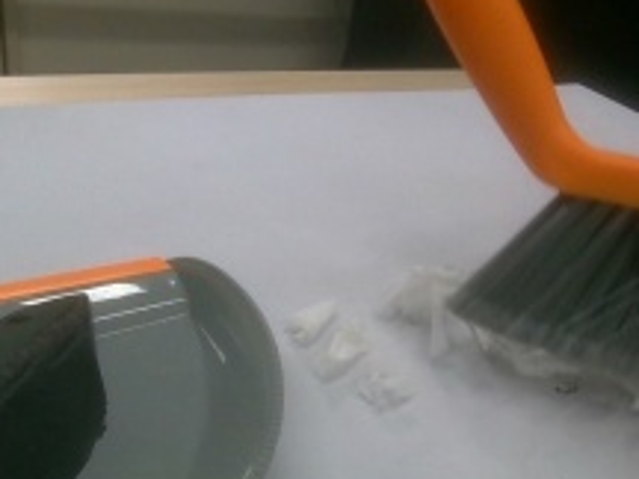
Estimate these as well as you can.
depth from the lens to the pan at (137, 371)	21.9cm.
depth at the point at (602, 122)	59.7cm.
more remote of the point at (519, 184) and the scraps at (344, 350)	The point at (519, 184).
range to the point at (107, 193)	31.8cm.
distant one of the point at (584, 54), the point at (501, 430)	The point at (584, 54).
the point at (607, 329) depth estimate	23.0cm.
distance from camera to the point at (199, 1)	154.9cm.
